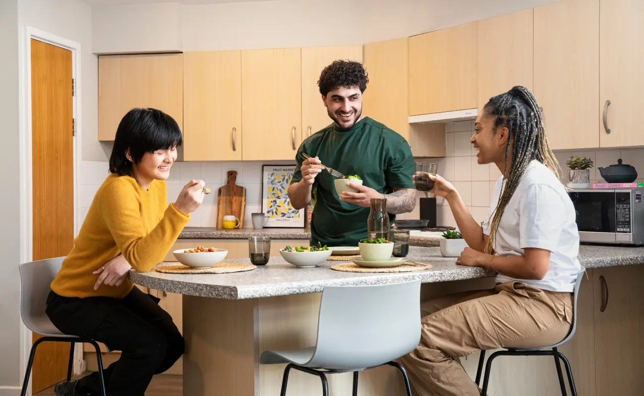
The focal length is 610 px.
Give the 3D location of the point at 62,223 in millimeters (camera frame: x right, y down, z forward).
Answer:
(-1722, 173, 4059)

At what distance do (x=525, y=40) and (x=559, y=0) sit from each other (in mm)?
290

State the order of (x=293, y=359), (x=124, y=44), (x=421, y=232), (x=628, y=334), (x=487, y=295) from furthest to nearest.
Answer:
(x=124, y=44)
(x=421, y=232)
(x=628, y=334)
(x=487, y=295)
(x=293, y=359)

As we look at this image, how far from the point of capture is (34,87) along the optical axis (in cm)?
381

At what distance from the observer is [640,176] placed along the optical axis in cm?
338

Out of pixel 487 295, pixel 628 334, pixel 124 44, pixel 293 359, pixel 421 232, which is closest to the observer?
pixel 293 359

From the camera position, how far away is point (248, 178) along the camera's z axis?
4695mm

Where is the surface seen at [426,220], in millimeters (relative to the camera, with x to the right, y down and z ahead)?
(692, 146, 4055)

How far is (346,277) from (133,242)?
69cm

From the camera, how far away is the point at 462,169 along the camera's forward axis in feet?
13.9

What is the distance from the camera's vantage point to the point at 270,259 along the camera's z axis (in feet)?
7.72

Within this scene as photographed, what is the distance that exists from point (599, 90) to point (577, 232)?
1435mm

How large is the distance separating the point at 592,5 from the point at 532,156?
5.02 ft

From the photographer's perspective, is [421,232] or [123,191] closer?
[123,191]

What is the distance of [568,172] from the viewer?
3172 millimetres

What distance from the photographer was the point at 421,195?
4.46 m

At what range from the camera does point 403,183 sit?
8.82 ft

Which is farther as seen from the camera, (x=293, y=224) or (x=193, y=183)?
(x=293, y=224)

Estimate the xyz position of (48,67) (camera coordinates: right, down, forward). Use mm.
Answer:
(-1770, -846, 3959)

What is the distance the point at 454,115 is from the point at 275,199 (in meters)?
1.54

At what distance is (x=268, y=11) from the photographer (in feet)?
14.6

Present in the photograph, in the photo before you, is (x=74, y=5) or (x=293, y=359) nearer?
(x=293, y=359)

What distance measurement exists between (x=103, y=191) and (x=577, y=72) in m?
2.48
